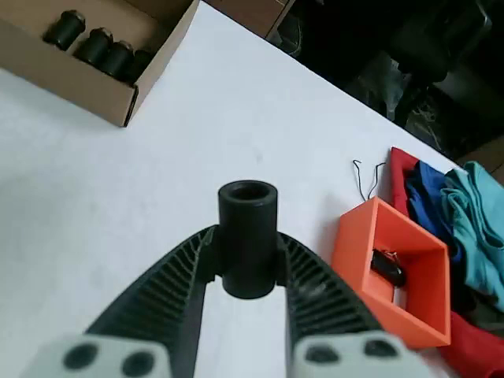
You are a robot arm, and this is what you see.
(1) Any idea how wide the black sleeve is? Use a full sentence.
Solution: The true width of the black sleeve is 2 centimeters.
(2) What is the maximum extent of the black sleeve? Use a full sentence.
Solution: The longest side of the black sleeve is approximately 4 centimeters.
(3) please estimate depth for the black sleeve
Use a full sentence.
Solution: From where the picture was taken, the black sleeve is about 12 centimeters away.
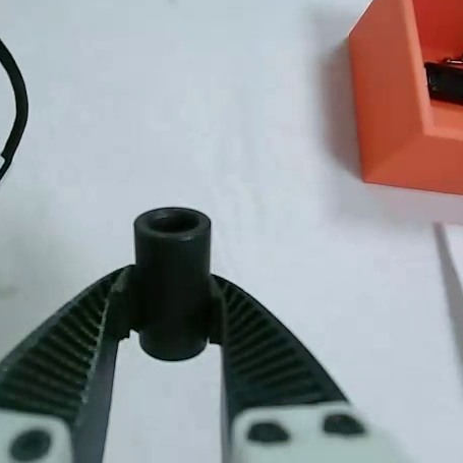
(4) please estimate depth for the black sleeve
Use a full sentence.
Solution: From where the picture was taken, the black sleeve is about 12 centimeters away.
